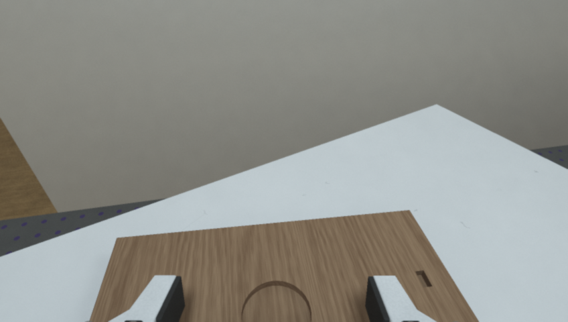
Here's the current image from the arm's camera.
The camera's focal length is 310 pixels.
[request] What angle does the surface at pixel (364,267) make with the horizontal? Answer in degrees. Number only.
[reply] 0
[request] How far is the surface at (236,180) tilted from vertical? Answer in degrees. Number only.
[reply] 90
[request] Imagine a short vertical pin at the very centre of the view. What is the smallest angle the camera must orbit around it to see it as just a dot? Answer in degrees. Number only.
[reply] 52
